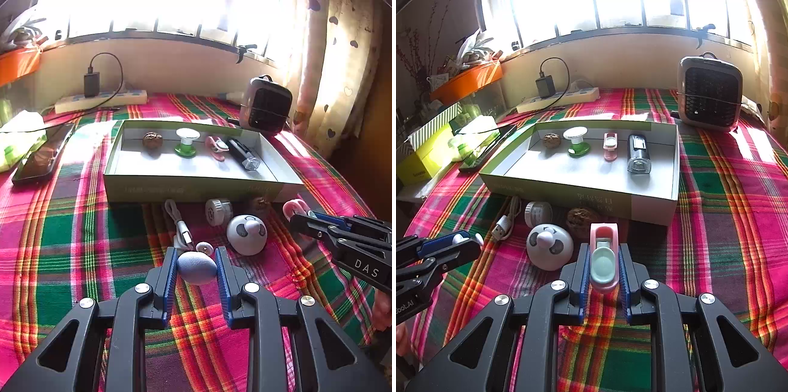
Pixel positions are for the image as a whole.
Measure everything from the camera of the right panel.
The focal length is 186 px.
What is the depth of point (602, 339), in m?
0.106
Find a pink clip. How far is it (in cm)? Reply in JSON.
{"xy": [604, 241], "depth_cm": 11.9}
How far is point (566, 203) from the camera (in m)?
0.186
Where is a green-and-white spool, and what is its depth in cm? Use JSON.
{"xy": [577, 142], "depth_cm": 25.0}
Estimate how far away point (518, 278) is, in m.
0.147
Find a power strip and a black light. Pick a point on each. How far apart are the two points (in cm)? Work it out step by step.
Power strip: pixel (578, 97), depth ~ 43.9 cm
Black light: pixel (638, 154), depth ~ 20.8 cm
Gap in the image plane ~ 24.9 cm
Depth gap = 43.9 - 20.8 = 23.1 cm
Straight-line distance = sqrt(gap in the image plane**2 + depth gap**2) = sqrt(24.9**2 + 23.1**2) = 34.0 cm
